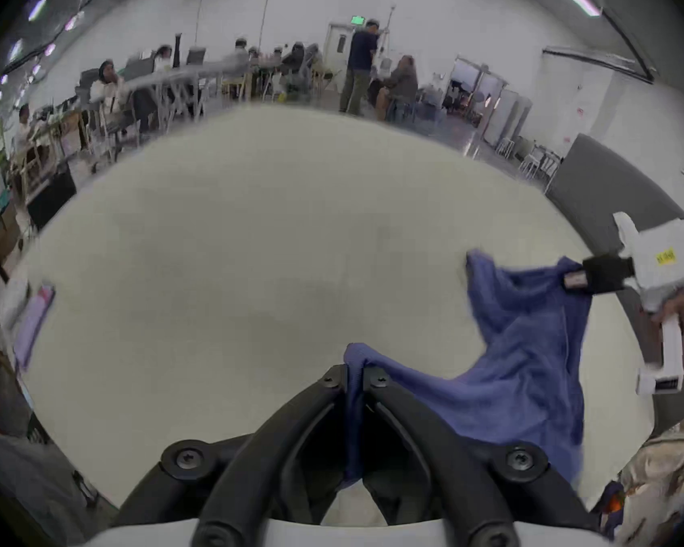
Along the camera's viewing axis, the spot at (306, 299) is 28.7 cm out.
Looking through the camera, the spot at (313, 231) is about 37.2 cm away.
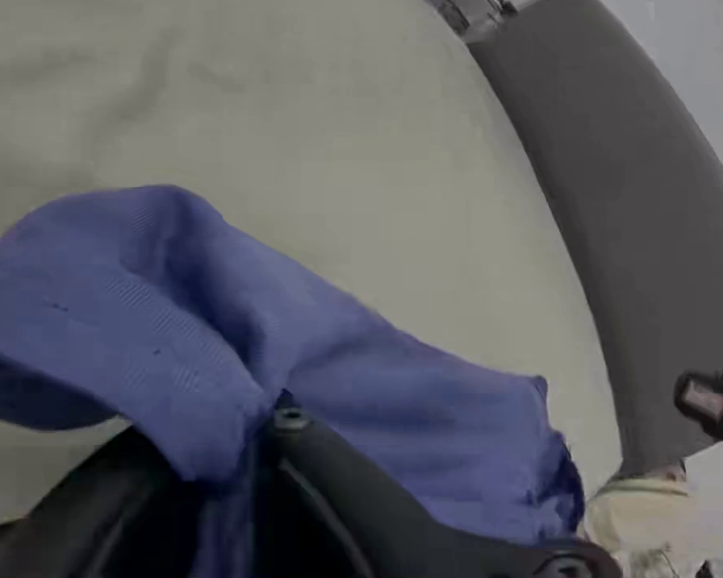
Along the camera's viewing axis, the spot at (462, 151) is 73.3 cm out.
Looking through the camera, the spot at (150, 100) is about 22.3 cm away.
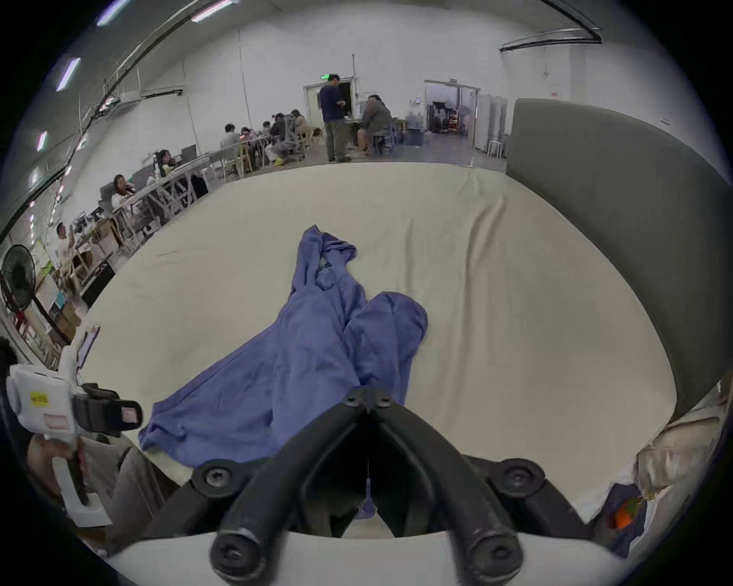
Along the camera's viewing axis, the spot at (411, 169) is 97.6 cm out.
Looking through the camera, the spot at (464, 438) is about 19.2 cm away.
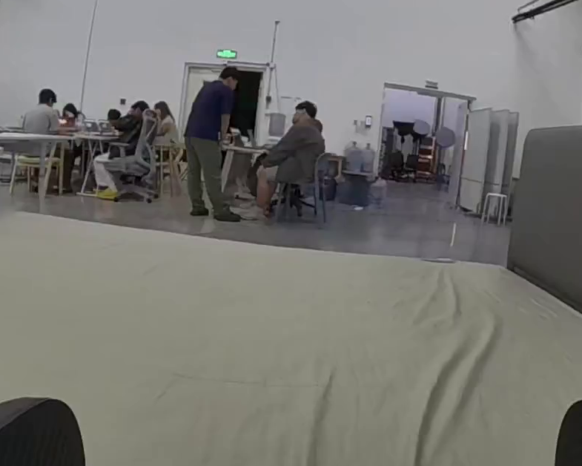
Along the camera's viewing axis, the spot at (44, 217) is 144.7 cm out.
Looking through the camera, the spot at (26, 184) is about 496.8 cm away.
